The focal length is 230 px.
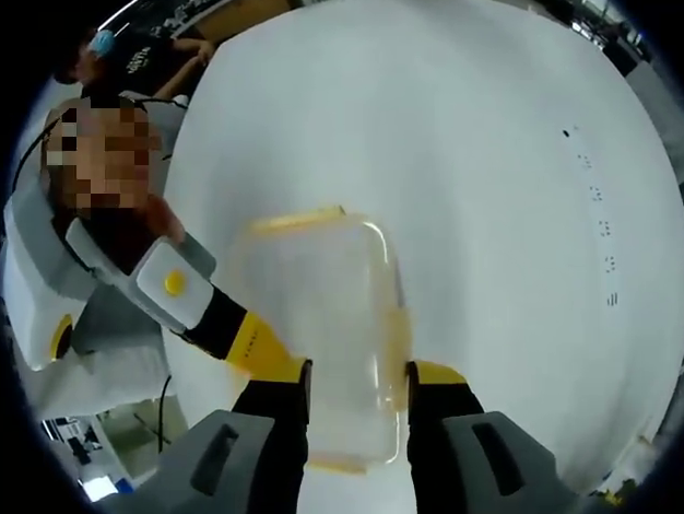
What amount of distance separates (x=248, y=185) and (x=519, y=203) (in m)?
0.280

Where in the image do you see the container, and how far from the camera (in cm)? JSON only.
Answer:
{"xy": [329, 323], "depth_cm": 19.4}

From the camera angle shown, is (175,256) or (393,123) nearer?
(175,256)

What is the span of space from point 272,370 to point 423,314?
132 millimetres

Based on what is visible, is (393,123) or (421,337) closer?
(421,337)

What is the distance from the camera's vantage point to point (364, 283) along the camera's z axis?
190 millimetres

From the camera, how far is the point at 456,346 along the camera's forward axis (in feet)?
0.553

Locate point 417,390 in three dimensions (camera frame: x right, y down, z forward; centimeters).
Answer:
(2.9, 5.2, 7.5)

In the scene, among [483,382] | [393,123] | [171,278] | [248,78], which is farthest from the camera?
[248,78]

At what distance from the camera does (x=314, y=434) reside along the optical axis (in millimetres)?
182

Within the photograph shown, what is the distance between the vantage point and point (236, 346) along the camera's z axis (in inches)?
3.27

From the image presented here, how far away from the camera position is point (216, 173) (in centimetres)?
25.4

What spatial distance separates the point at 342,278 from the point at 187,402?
0.307 m

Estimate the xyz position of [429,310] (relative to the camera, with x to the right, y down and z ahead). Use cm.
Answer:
(7.2, 4.4, 17.8)

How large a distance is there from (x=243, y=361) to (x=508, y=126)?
303mm

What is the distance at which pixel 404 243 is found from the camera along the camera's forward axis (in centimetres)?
18.9

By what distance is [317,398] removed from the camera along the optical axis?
7.32 inches

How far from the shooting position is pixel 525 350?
0.492 feet
